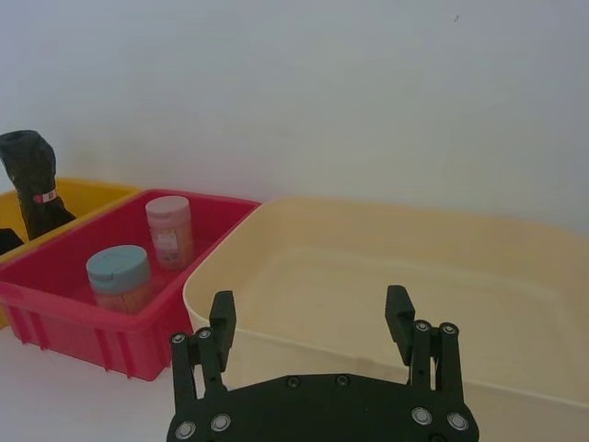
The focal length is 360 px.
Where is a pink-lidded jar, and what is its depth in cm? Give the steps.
Location: (167, 231)
Opposite edges: (151, 237), (191, 229)
Size in pixels = √((191 − 151)² + (237 − 229)²) = 41 px
Real size ≈ 4.8 cm
Depth = focal length × real size / size in pixels = 360 × 4.8 / 41 = 42.1 cm
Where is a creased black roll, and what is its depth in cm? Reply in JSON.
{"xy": [29, 176], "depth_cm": 41.1}
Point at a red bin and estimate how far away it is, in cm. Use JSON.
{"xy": [64, 318], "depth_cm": 27.9}
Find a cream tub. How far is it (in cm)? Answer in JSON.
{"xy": [515, 277], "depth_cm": 42.1}
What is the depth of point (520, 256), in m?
0.417
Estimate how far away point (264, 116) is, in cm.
44.9
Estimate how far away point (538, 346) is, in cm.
34.1
